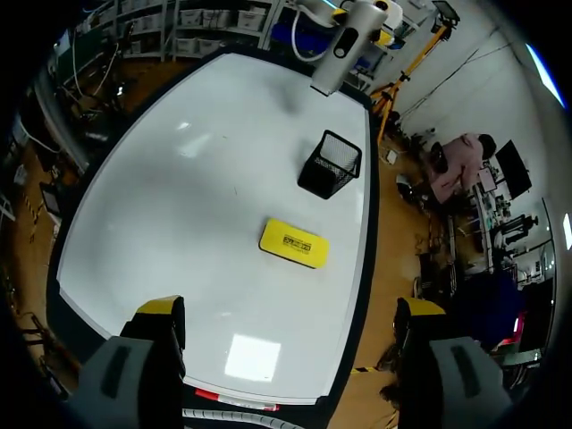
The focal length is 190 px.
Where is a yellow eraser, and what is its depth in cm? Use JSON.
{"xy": [282, 240], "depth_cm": 29.3}
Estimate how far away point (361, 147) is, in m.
0.475
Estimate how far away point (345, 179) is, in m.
0.306
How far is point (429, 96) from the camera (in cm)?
148.9
